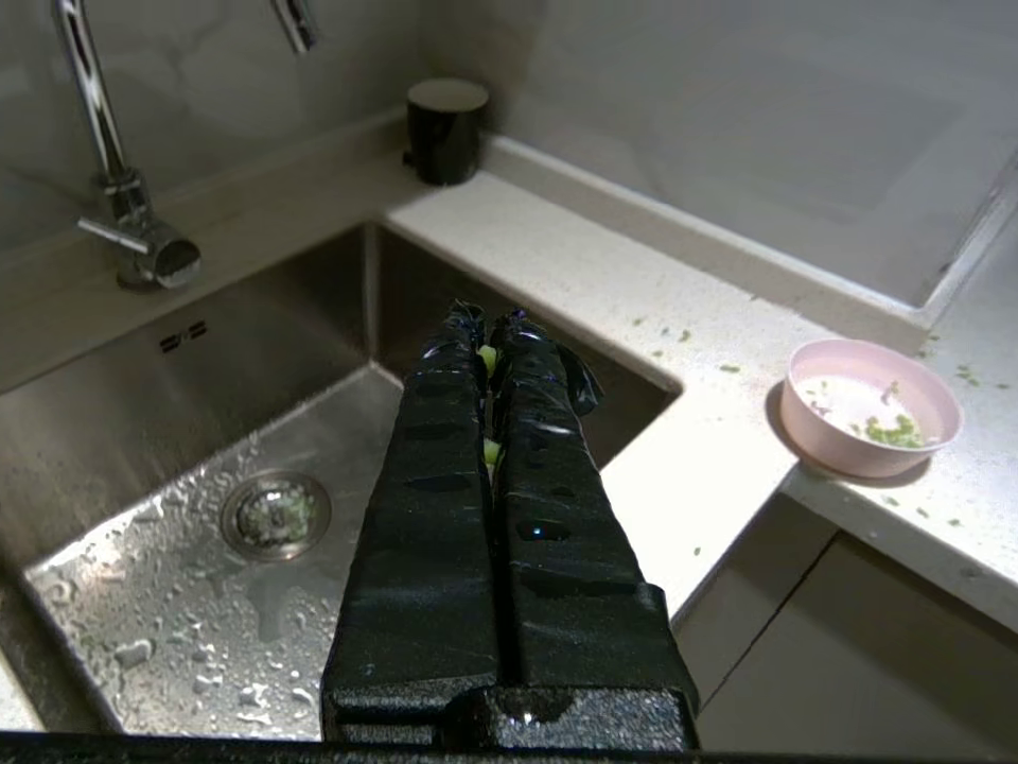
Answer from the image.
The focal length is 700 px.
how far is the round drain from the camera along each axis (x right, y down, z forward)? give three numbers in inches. (-5.8, 4.8, 29.0)
